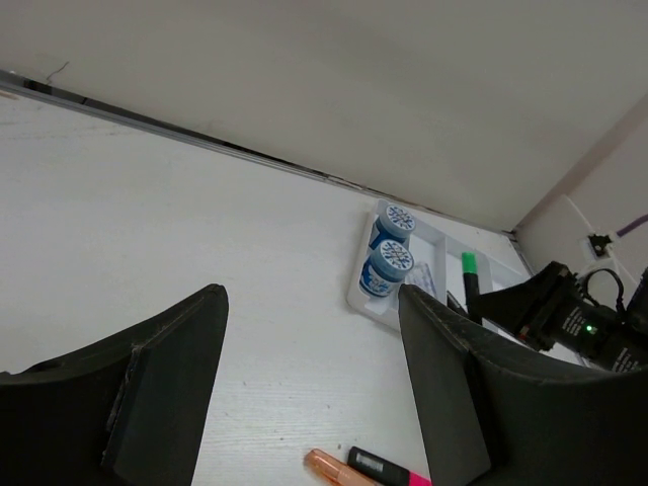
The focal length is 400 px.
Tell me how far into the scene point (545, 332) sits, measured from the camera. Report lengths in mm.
444 mm.
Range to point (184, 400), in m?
0.103 m.
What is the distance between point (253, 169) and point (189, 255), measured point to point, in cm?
24.2 cm.
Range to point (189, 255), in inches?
21.0 in.
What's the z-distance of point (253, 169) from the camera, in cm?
71.3 cm.
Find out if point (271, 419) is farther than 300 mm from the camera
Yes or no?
Yes.
